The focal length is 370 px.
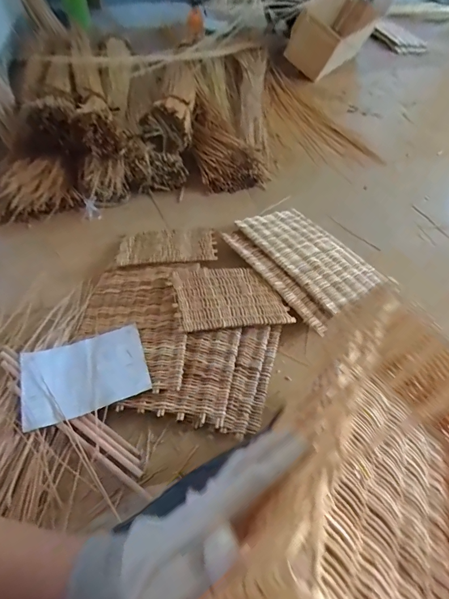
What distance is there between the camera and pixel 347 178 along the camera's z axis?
1.662m

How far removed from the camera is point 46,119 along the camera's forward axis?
1.385 m

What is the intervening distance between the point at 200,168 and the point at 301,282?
0.693m

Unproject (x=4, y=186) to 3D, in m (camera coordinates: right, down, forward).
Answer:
(-0.769, -0.395, 1.293)

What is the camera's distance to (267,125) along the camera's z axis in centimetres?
194.3

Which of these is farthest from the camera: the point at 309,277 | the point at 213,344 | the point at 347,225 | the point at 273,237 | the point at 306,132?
the point at 306,132

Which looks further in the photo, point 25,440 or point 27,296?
point 27,296

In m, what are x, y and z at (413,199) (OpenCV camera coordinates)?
(0.800, -0.421, 1.567)

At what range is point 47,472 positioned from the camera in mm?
838

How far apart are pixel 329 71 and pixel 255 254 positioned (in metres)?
1.804

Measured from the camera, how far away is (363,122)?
200.7 cm

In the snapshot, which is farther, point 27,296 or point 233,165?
point 233,165

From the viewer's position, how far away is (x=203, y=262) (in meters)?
1.248

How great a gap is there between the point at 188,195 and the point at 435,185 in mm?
1058

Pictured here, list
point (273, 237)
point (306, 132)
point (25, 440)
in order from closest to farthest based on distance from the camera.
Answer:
point (25, 440) < point (273, 237) < point (306, 132)

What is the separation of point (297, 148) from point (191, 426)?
143.7 cm

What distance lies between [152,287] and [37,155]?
0.782 metres

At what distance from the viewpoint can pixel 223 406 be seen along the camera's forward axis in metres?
0.921

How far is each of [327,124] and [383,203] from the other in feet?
2.272

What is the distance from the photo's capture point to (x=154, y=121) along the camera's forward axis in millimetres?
1453

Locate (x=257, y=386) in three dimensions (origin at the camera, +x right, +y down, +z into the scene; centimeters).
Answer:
(8.8, 23.1, 98.4)

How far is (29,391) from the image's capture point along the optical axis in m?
0.922

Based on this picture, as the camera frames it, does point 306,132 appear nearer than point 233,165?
No
